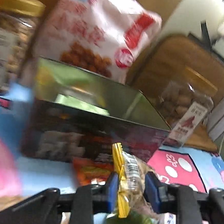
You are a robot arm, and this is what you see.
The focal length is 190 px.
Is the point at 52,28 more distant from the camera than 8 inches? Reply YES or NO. YES
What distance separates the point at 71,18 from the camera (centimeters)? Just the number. 30.4
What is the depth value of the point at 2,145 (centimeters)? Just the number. 20.8
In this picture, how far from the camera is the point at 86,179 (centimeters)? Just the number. 22.2
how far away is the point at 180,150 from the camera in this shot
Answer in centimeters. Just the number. 43.5
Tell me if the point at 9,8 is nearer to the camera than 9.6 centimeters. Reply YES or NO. NO
